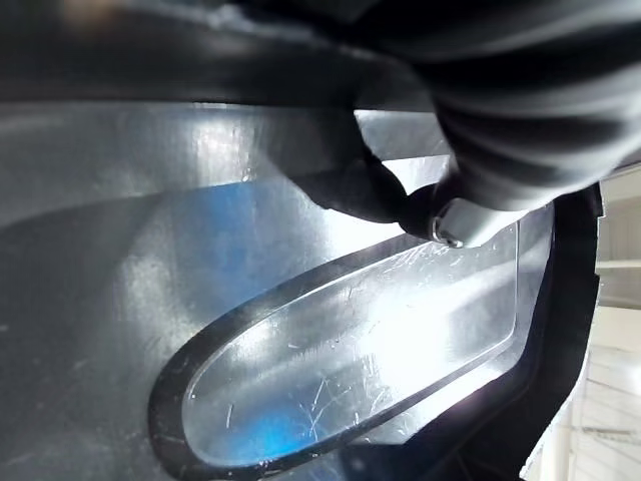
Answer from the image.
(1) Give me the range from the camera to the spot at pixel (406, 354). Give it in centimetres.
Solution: 14.2 centimetres
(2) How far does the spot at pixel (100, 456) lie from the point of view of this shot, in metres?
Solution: 0.086 metres
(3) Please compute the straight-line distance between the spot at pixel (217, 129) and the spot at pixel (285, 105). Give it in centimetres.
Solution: 2.0 centimetres
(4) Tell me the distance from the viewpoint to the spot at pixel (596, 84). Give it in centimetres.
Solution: 4.2 centimetres
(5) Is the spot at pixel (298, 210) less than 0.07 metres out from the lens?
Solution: No
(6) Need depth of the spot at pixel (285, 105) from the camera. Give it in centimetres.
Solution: 8.5 centimetres
